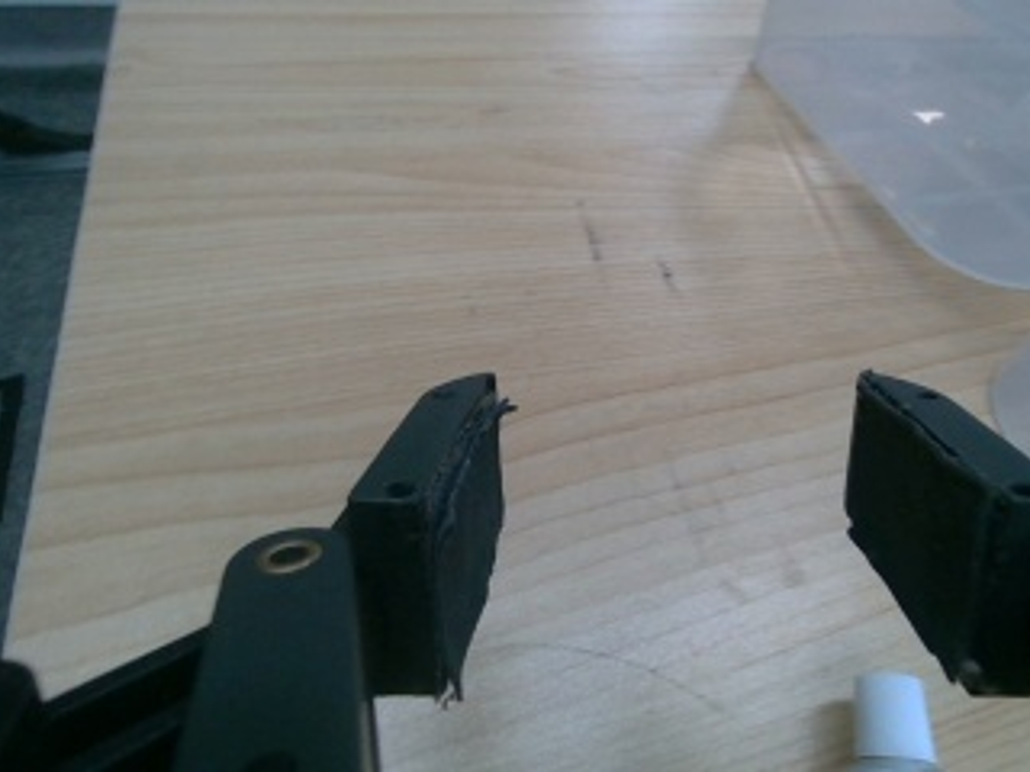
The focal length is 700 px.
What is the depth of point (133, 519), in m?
0.153
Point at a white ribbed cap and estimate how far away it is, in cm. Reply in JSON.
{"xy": [893, 731], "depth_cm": 13.5}
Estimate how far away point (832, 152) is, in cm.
27.5
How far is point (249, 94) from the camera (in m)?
0.242
